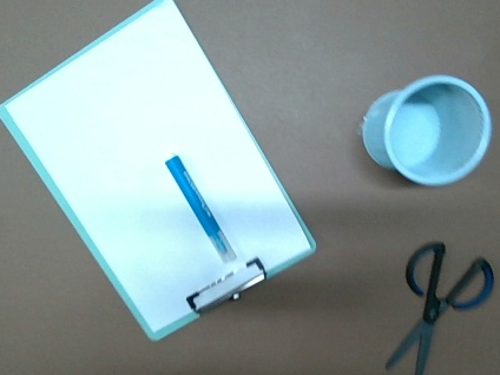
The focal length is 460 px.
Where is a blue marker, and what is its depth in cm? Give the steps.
Location: (175, 164)
Endpoints: (171, 158), (230, 260)
Size in pixels = sqrt((230 - 171)^2 + (260 - 158)^2) = 118 px
Actual size: about 12.8 cm
Depth = focal length * actual size / size in pixels = 460 * 12.8 / 118 = 49.9 cm
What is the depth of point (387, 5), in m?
0.456
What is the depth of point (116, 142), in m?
0.489
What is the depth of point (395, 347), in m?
0.528
